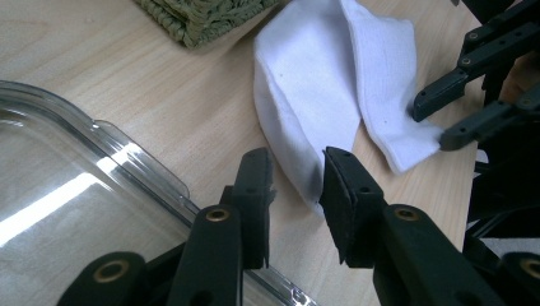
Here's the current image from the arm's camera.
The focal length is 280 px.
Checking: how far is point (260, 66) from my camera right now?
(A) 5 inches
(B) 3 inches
(A) 5 inches
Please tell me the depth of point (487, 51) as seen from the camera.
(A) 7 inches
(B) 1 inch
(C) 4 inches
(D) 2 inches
(A) 7 inches
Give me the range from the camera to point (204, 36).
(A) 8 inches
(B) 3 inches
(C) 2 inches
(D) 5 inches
(D) 5 inches
